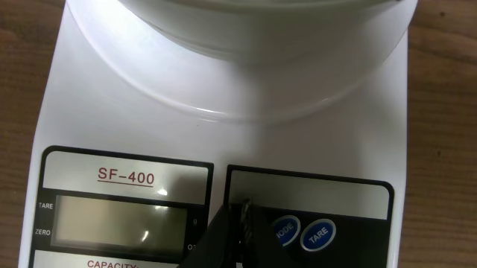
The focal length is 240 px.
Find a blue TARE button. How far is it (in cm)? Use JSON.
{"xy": [317, 235], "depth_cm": 9.7}
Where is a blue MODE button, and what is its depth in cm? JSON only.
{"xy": [284, 230], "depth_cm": 9.6}
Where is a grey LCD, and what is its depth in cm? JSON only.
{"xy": [112, 219], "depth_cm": 9.5}
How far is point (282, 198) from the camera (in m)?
0.097
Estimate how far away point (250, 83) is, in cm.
9.2
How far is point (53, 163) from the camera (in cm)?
9.5
